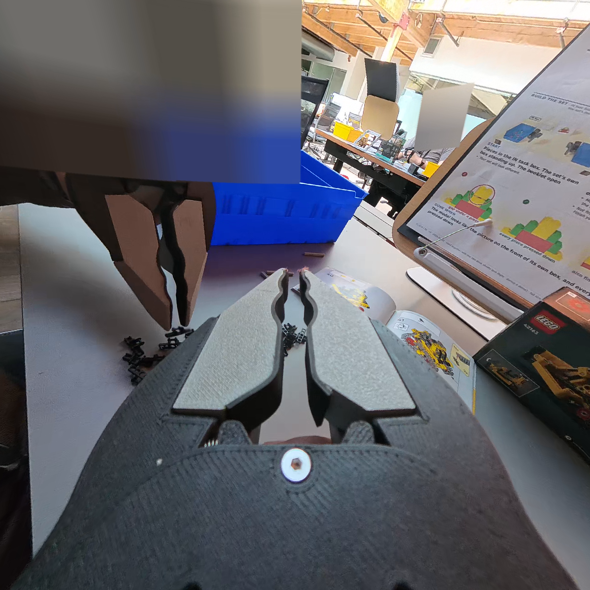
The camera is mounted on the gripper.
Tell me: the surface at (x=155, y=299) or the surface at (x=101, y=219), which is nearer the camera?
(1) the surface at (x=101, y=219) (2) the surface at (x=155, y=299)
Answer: 1
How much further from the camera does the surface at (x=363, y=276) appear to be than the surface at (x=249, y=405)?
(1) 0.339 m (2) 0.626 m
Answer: 1
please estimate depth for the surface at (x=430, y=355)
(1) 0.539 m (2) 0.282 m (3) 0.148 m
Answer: 2
